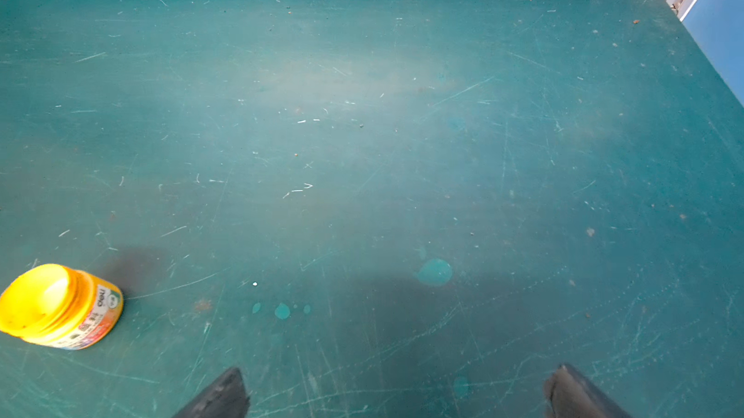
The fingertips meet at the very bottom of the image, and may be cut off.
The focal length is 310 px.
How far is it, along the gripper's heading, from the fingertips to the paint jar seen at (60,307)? 4.7 cm
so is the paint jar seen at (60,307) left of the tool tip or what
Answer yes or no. yes
